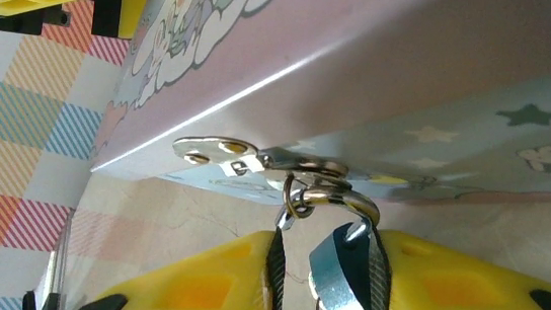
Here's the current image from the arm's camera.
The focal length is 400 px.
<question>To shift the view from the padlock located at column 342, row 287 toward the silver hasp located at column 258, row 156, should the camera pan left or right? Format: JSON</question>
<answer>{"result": "left"}</answer>
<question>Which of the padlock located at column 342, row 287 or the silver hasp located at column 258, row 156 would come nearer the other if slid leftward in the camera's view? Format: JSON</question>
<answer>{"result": "the padlock"}</answer>
